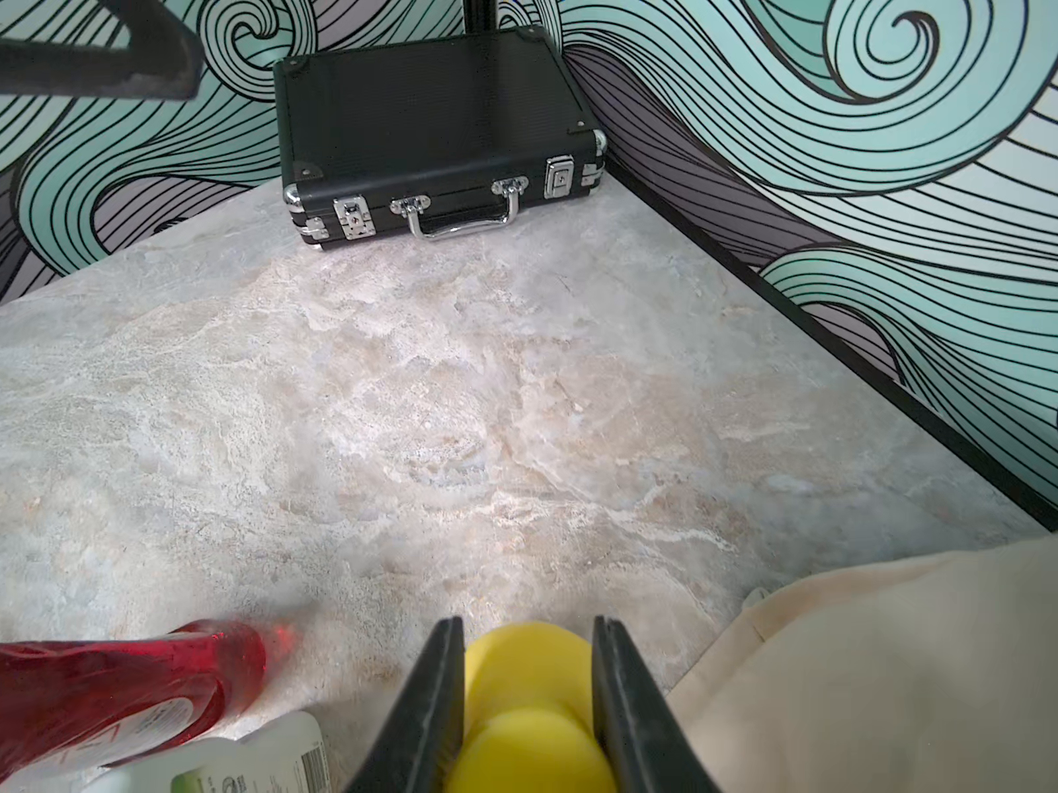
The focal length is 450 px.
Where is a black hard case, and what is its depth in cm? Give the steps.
Position in the image: (440, 117)
Edges: (281, 155), (590, 109)
Span in pixels = sqrt((590 - 281)^2 + (155 - 109)^2) = 312 px
Actual span ≈ 29.4 cm
Depth = focal length * actual span / span in pixels = 450 * 29.4 / 312 = 42.4 cm
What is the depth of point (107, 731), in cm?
17.5
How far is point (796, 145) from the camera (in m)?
0.380
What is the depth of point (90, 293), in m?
0.400
